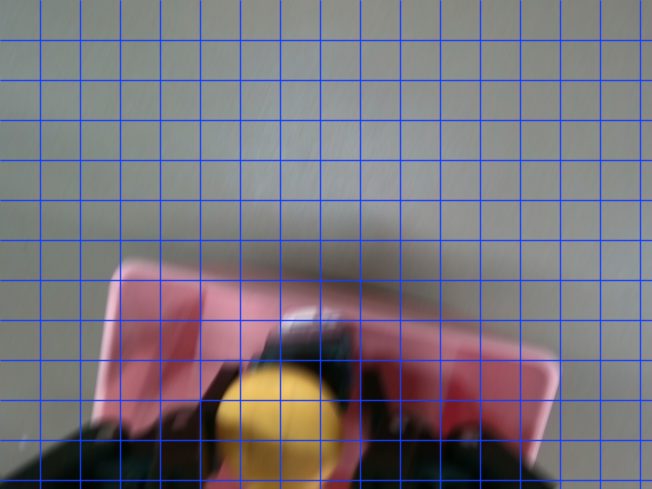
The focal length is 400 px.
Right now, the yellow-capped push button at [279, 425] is 2.0 inches from the gripper tips.
